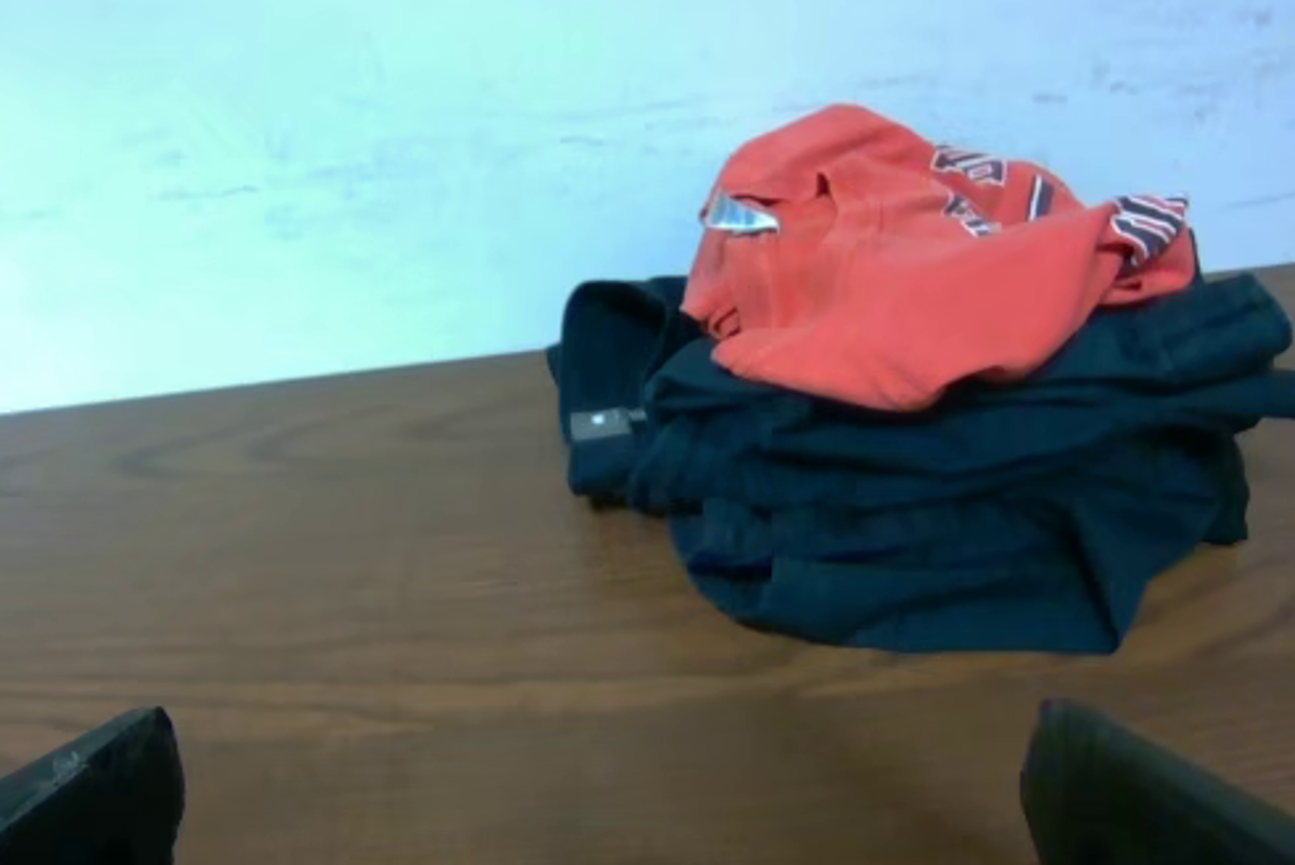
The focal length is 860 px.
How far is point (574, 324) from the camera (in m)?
0.50
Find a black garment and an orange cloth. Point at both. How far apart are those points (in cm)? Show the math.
Black garment: pixel (968, 522), depth ~ 35.2 cm
Orange cloth: pixel (934, 268), depth ~ 33.1 cm
Difference in the image plane ~ 10.2 cm
Depth difference = 35.2 - 33.1 = 2.1 cm
Straight-line distance = sqrt(difference in the image plane**2 + depth difference**2) = sqrt(10.2**2 + 2.1**2) = 10.4 cm
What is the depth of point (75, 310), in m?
0.61
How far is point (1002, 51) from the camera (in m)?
0.52
